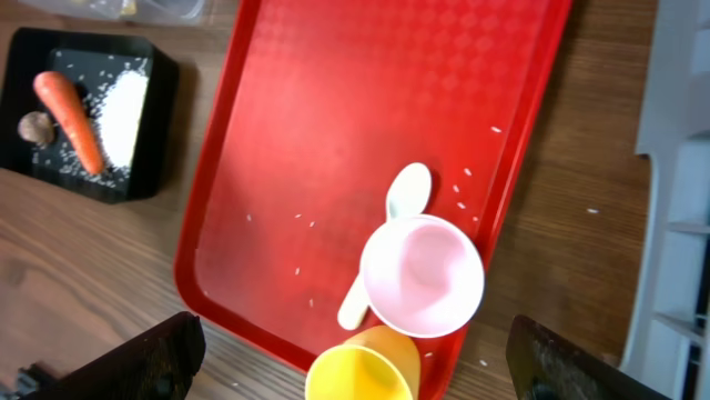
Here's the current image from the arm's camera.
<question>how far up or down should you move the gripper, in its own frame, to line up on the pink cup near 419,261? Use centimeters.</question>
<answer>Down 10.2 cm.</answer>
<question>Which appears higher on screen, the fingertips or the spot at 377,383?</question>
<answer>The fingertips.</answer>
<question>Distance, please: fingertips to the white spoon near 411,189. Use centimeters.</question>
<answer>21.6 cm.</answer>
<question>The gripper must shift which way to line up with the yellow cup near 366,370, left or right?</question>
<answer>Right.</answer>
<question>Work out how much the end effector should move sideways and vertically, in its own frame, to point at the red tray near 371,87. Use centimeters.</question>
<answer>Right 1.6 cm; up 2.8 cm.</answer>
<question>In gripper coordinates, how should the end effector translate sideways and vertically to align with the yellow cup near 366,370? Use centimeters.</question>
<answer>Right 1.2 cm; down 19.5 cm.</answer>
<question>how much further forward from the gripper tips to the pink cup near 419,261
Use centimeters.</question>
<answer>18.3 cm.</answer>
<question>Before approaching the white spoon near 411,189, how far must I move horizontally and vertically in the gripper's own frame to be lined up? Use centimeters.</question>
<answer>Right 4.8 cm; down 4.6 cm.</answer>
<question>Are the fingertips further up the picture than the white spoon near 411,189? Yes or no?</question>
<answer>No.</answer>
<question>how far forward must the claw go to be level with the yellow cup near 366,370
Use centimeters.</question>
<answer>15.2 cm.</answer>
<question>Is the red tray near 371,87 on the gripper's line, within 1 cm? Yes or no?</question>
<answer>No.</answer>
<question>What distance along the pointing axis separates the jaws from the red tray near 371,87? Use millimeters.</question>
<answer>268 mm.</answer>
